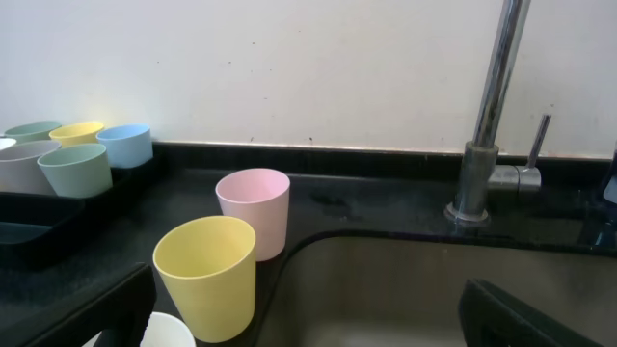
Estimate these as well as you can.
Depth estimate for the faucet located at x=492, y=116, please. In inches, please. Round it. about 14 inches
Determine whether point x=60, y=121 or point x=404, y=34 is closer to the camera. point x=404, y=34
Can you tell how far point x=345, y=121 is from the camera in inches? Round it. about 19 inches
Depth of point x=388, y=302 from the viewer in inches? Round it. about 14 inches
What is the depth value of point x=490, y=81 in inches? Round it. about 13 inches
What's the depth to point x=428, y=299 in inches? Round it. about 14 inches
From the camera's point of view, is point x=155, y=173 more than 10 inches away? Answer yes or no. yes
